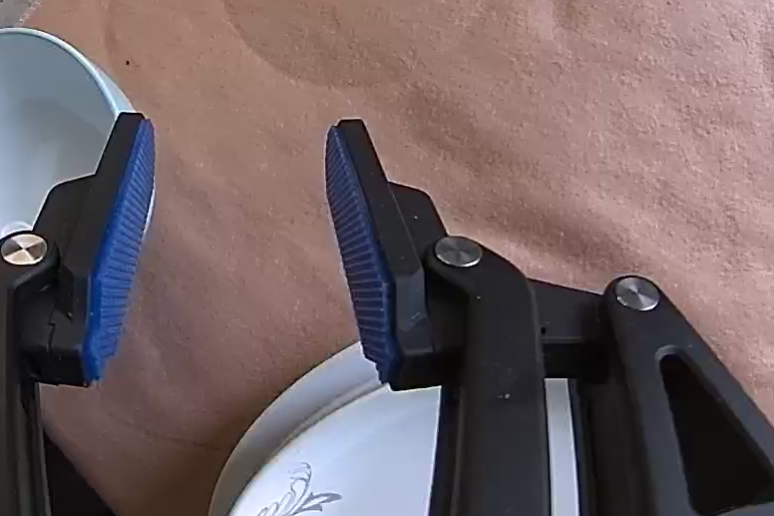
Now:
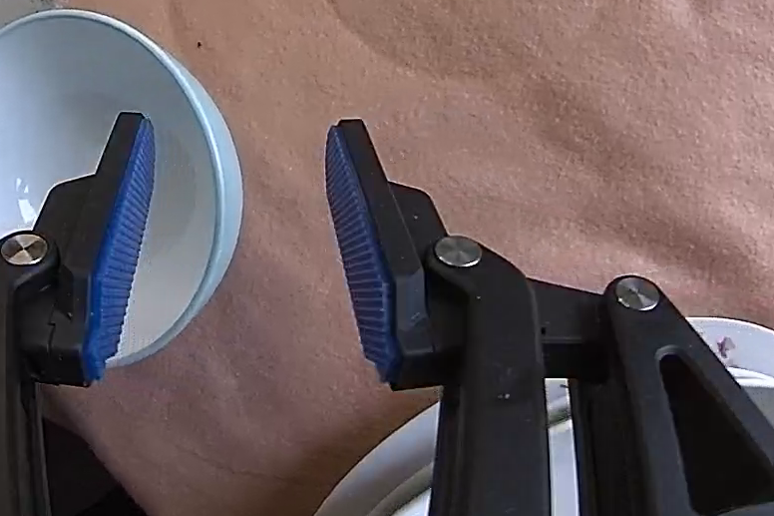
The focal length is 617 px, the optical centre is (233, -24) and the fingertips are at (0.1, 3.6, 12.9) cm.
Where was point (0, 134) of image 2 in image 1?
out of view
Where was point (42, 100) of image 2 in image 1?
out of view
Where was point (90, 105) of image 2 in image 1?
[35, 110]
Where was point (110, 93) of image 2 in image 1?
[50, 98]
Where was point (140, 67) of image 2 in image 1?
[77, 81]
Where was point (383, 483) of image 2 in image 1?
[275, 436]
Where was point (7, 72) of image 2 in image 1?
out of view
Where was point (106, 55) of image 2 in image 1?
[45, 65]
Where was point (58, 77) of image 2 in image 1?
[12, 87]
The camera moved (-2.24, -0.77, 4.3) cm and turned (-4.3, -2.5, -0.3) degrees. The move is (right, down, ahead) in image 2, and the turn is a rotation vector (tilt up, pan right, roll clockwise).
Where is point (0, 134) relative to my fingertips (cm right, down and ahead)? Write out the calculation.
Same point in image 1: out of view, so can't triangulate
Depth: about 19.8 cm
Right of the camera: about -8.1 cm
Down from the camera: about 5.5 cm
From the fingertips = (right, down, depth) - fingertips = (-8.1, 5.5, 19.8) - (0.1, 3.6, 12.9) = (-8.2, 1.9, 6.9) cm
Would the fingertips close on that exact spot? no
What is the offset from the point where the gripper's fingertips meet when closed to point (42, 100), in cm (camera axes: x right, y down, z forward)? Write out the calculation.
Same point in image 1: out of view, so can't triangulate
Depth: about 19.9 cm
Right of the camera: about -6.5 cm
Down from the camera: about 4.2 cm
From the fingertips = (right, down, depth) - fingertips = (-6.5, 4.2, 19.9) - (0.1, 3.6, 12.9) = (-6.6, 0.6, 7.0) cm
Would the fingertips close on that exact spot? no
